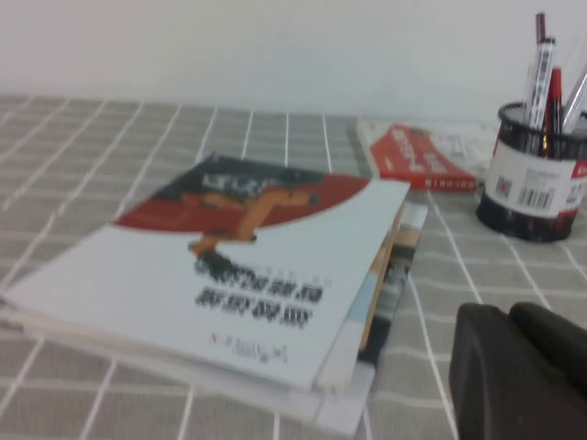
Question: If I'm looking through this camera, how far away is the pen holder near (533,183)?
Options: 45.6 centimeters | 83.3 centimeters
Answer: 45.6 centimeters

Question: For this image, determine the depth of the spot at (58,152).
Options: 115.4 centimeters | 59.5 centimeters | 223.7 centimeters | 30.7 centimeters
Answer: 59.5 centimeters

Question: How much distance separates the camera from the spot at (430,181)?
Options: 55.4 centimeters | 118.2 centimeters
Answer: 55.4 centimeters

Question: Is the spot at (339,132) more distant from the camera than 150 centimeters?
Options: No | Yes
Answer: No

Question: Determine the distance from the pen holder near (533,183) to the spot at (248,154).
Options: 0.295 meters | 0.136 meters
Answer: 0.295 meters

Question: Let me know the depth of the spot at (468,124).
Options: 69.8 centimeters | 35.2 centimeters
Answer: 69.8 centimeters

